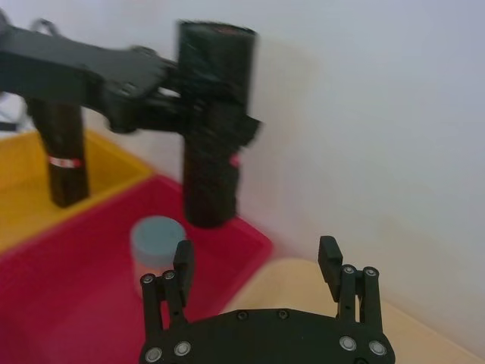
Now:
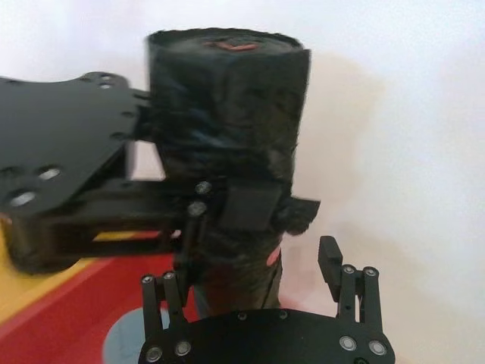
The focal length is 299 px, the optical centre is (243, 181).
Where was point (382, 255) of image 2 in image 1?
[326, 178]
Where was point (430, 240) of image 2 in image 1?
[354, 163]
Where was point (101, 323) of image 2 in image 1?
[126, 241]
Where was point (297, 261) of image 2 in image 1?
[272, 190]
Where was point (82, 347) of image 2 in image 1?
[114, 254]
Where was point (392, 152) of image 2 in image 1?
[330, 105]
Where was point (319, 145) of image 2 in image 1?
[286, 103]
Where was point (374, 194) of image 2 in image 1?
[320, 135]
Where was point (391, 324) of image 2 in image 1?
[334, 230]
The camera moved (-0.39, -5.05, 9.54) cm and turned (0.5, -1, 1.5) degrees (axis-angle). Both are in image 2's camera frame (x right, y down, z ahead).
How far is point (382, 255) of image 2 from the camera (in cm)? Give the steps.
Same point in image 1: (326, 178)
Lens distortion: small
Without the rotation = (326, 178) rotated by (-0.5, 1, -1.5) degrees = (332, 178)
Disparity in y = 178 - 255 = -77 px
Pixels from centre = 178 - 181 = -3 px
Depth = (focal length × move down - pixels from centre × move ahead) / disparity = (299 × (-5.05) - (-3) × 9.54) / (-77) = (-1509.95 - (-28.62)) / (-77) = -1481.33 / (-77) = 19.2 cm
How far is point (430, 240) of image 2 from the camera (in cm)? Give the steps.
Same point in image 1: (354, 163)
Lens distortion: small
Without the rotation = (354, 163) rotated by (-0.5, 1, -1.5) degrees = (359, 163)
Disparity in y = 163 - 240 = -77 px
Pixels from centre = 163 - 181 = -18 px
Depth = (focal length × move down - pixels from centre × move ahead) / disparity = (299 × (-5.05) - (-18) × 9.54) / (-77) = (-1509.95 - (-171.72)) / (-77) = -1338.23 / (-77) = 17.4 cm
